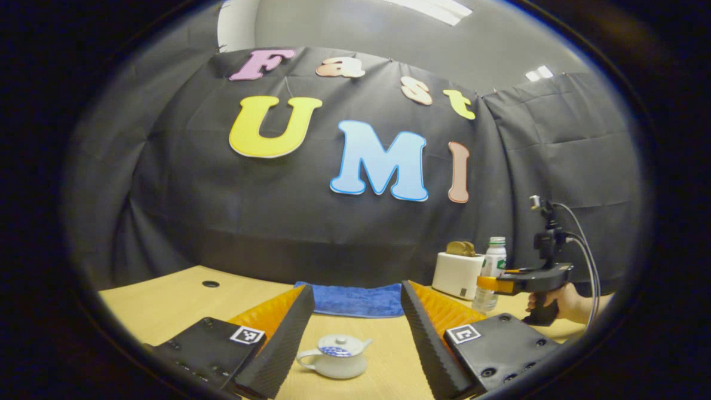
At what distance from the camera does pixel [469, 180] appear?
Roughly 81.5 cm from the viewpoint.
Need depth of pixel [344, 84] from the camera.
It's about 77.9 cm away.
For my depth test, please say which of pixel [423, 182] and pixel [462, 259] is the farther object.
That's pixel [423, 182].
